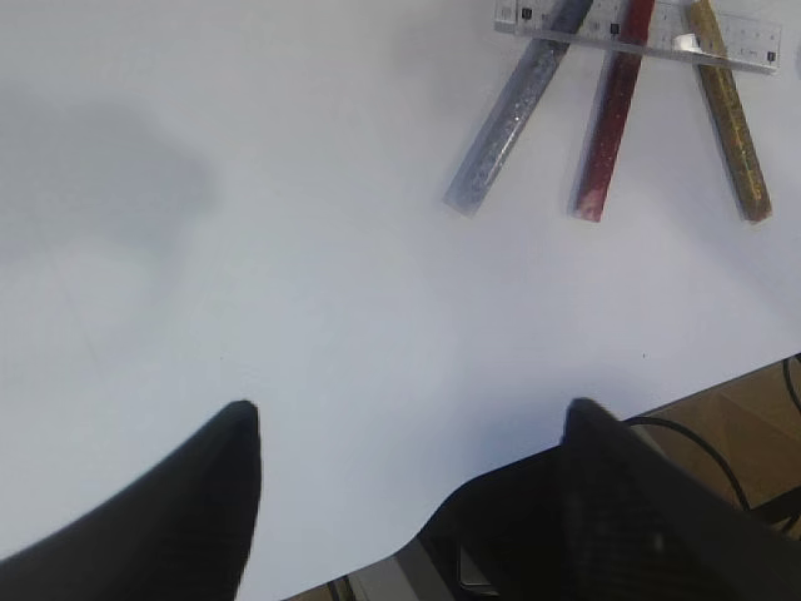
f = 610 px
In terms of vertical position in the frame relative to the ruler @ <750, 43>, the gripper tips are further down.
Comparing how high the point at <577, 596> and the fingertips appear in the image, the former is lower.
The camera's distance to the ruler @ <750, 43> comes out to 348 mm.
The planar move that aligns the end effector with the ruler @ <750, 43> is 192 mm to the right and 72 mm up.
